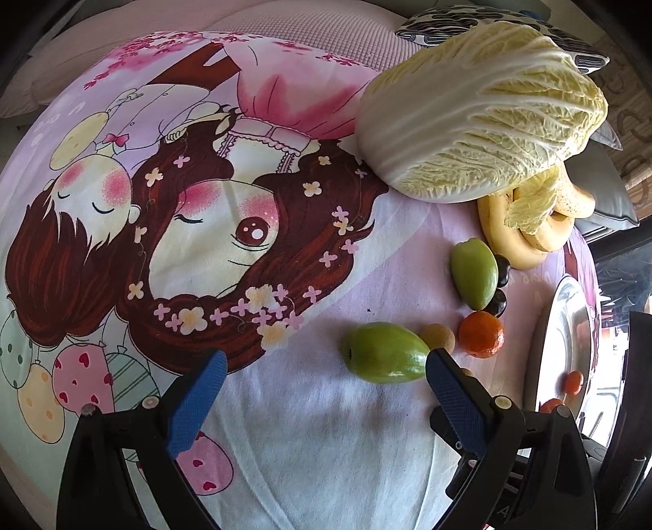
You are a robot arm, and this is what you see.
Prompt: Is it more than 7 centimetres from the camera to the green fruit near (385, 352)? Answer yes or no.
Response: yes

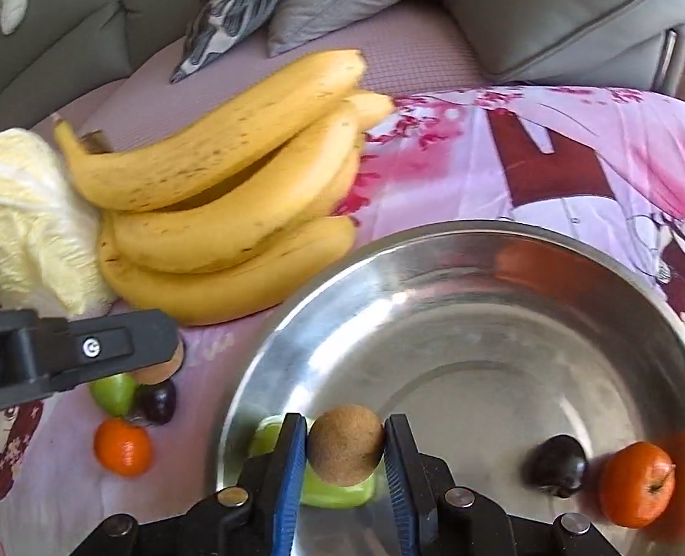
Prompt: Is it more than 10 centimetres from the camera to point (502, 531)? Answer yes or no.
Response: no

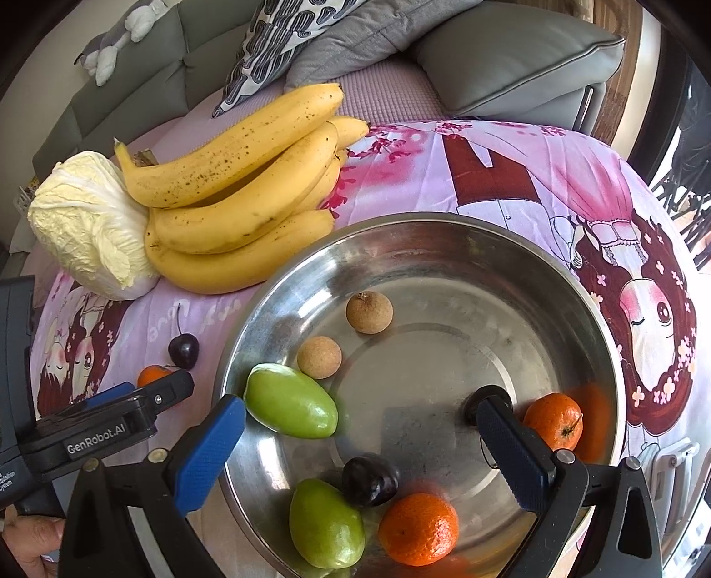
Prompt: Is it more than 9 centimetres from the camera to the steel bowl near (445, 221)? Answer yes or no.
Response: yes

